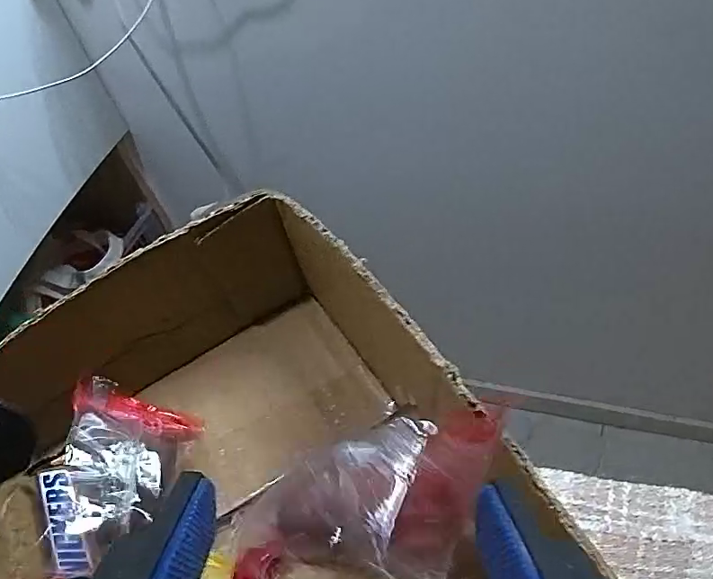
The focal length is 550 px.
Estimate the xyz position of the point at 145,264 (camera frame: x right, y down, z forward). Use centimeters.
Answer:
(-8.1, -1.1, 20.4)

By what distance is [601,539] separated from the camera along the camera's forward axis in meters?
0.161

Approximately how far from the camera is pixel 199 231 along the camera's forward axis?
0.206 meters

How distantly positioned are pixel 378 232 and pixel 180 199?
0.962 feet

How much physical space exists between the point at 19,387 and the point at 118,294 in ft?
0.203

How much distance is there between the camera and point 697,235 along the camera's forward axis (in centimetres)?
49.8

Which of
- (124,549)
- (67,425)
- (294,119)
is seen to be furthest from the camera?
(294,119)

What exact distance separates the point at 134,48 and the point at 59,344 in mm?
485

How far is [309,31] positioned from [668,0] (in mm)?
321

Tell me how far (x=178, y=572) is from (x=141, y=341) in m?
0.155

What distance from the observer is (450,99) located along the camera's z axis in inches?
19.63

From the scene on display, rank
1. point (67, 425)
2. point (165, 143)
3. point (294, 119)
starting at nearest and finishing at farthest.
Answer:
point (67, 425)
point (294, 119)
point (165, 143)

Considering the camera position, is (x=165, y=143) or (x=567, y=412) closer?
(x=165, y=143)

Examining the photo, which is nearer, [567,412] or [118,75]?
[118,75]

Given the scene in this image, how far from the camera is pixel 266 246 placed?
0.732ft

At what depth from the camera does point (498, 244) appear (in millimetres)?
622

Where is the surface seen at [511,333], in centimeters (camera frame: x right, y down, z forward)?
(21.2, 5.7, 73.8)

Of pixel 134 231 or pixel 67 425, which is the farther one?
pixel 134 231

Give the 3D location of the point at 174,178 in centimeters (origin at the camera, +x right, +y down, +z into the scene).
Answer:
(-24.7, -15.6, 72.5)

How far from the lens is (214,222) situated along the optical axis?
206mm

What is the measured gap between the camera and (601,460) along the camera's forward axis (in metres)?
0.769

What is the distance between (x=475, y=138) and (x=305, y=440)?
0.404 meters

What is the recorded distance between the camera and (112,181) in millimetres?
724
